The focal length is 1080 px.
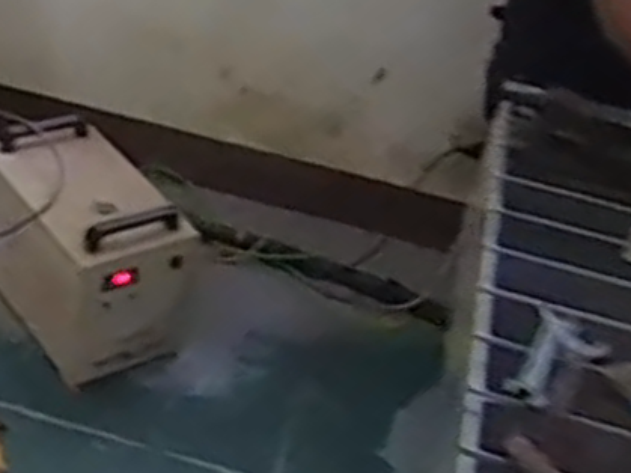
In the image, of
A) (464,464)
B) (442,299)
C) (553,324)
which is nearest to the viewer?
(464,464)

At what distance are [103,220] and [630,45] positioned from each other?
98.5 cm

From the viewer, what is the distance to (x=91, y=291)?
203.8 cm

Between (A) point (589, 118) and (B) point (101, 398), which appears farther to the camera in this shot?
(B) point (101, 398)

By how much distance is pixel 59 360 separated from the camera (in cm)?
221.7

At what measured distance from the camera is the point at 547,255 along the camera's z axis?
151.7 centimetres

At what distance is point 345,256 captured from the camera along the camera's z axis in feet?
8.994

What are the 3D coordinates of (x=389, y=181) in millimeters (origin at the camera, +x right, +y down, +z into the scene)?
(185, -140, 2748)

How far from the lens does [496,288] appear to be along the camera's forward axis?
4.773 feet

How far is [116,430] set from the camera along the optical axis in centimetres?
221.0

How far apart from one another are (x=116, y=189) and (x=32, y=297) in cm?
28.1

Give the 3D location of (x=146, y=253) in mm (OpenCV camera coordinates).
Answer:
(-334, 34, 2110)

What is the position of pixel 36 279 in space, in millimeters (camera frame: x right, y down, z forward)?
(-553, 86, 2104)

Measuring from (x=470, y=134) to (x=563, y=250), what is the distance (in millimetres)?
1022

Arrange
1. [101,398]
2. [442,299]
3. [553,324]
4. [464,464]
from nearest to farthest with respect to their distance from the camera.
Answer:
[464,464], [553,324], [101,398], [442,299]

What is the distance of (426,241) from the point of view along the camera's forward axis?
2775mm

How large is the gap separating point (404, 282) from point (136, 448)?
85.6 centimetres

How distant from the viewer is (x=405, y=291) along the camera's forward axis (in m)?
2.624

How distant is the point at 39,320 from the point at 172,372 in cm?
29.7

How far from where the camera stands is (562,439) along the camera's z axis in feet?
4.027

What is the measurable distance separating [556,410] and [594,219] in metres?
0.466

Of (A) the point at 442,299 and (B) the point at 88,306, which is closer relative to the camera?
(B) the point at 88,306

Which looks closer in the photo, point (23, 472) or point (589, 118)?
point (589, 118)
